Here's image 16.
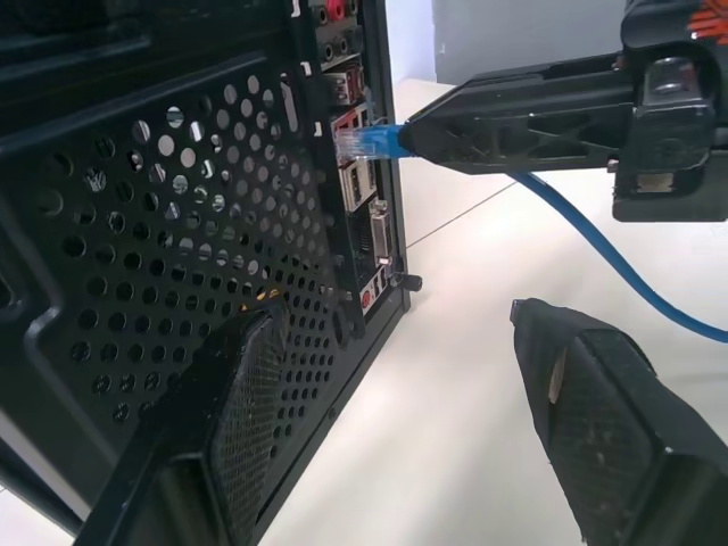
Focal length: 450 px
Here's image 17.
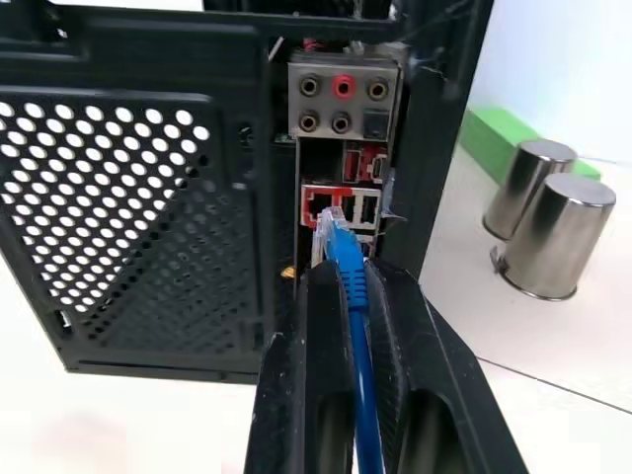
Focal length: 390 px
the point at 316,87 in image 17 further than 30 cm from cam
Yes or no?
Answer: no
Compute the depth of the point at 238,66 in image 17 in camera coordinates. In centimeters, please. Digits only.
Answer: 13.0
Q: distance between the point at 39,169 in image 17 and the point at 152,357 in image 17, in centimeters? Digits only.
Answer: 12.1
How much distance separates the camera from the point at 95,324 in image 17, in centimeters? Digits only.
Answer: 20.8
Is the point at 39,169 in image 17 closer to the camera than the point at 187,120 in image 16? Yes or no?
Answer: no
